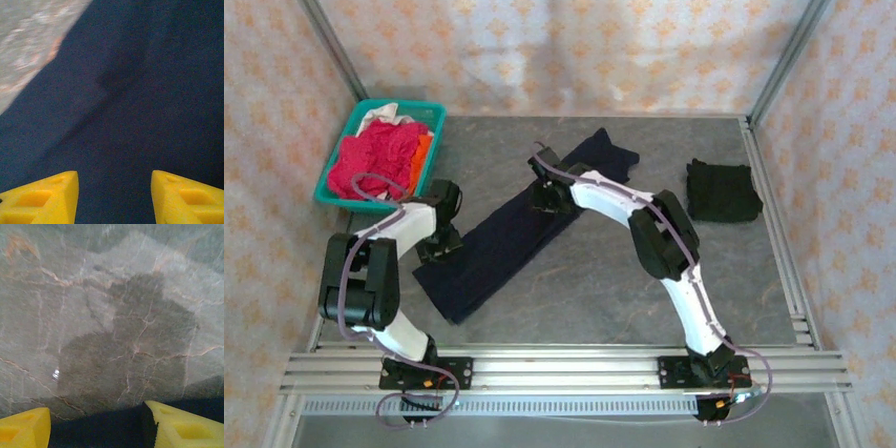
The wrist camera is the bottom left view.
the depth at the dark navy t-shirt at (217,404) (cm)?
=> Estimated at 10.3 centimetres.
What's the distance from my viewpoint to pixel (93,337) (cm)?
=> 10.2 centimetres.
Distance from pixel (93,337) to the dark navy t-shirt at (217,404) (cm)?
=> That's roughly 7.1 centimetres.
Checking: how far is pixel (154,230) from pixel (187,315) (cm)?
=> Straight line: 4.1 centimetres.
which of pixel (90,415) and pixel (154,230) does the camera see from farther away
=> Pixel (90,415) is deeper.
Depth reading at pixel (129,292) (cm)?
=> Roughly 9.7 centimetres.
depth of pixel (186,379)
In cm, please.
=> It's roughly 10.2 centimetres from the lens.
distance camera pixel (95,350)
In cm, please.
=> 10.4 centimetres from the camera.
